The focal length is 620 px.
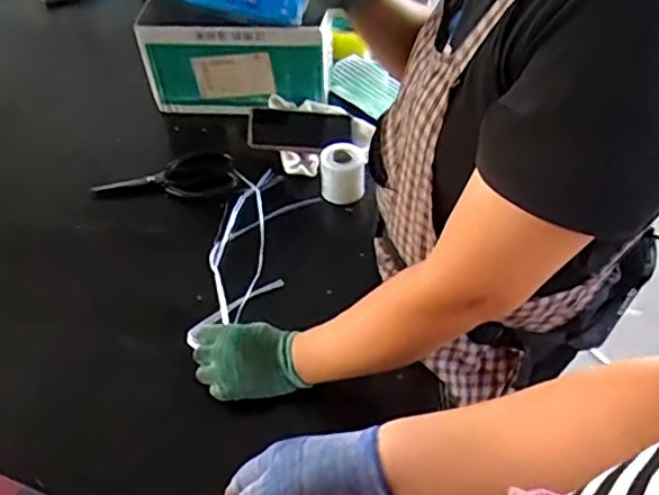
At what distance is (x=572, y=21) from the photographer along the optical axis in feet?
1.31

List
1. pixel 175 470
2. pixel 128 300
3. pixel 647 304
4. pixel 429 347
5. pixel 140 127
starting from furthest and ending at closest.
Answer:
pixel 647 304 → pixel 140 127 → pixel 128 300 → pixel 175 470 → pixel 429 347

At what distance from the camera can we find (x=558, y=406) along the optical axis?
15.91 inches

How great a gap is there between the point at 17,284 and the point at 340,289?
1.339 feet

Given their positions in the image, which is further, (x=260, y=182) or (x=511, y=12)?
(x=260, y=182)

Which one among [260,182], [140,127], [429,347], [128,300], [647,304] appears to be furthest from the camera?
[647,304]

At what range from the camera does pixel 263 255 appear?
806 mm

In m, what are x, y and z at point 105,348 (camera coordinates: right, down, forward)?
(-0.264, 0.118, 0.734)

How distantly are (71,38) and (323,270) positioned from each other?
804 millimetres

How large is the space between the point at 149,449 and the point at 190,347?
119 millimetres

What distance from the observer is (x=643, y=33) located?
387mm

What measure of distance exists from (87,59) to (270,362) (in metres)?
0.88

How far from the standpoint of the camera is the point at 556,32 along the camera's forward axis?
41.3cm

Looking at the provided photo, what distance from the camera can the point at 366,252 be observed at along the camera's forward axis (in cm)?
79.0

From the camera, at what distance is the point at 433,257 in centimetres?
51.0

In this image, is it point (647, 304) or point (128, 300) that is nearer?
point (128, 300)

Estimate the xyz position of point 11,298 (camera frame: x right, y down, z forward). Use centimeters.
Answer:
(-39.5, 6.4, 77.5)

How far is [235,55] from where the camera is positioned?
90.0 centimetres

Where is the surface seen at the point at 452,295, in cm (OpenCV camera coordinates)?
(10.2, 4.0, 51.8)

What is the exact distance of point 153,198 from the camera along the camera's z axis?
0.89 m

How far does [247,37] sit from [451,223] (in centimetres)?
51.5

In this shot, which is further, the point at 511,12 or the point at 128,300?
the point at 128,300

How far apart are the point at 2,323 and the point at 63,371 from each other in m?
0.11
